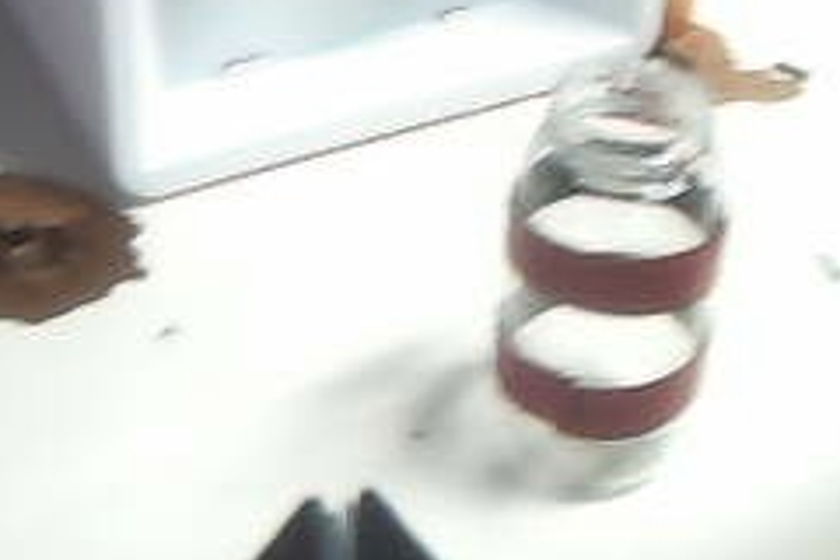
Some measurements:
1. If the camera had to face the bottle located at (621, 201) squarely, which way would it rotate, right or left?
right
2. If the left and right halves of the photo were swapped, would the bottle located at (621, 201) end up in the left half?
yes
